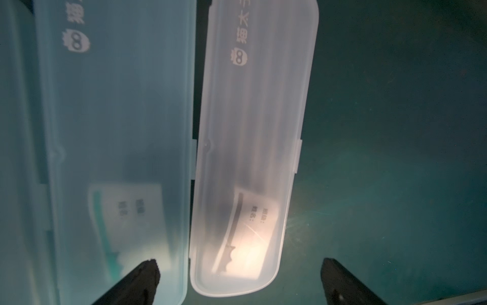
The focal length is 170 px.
Operator: Distance of the pale blue case near 118,118 from the gripper fingertips? Answer in centimetres. Just the number.
Robot: 10.0
